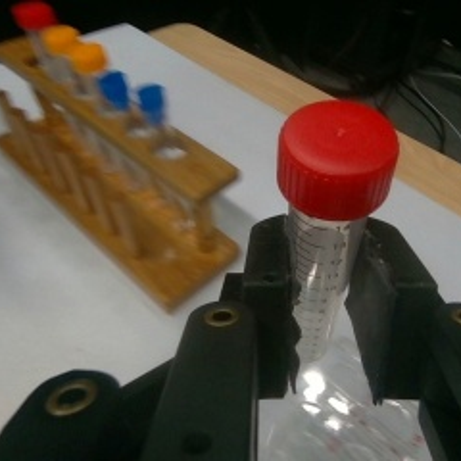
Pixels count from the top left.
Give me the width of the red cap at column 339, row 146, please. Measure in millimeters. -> 16 mm.
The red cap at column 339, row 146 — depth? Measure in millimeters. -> 59 mm.
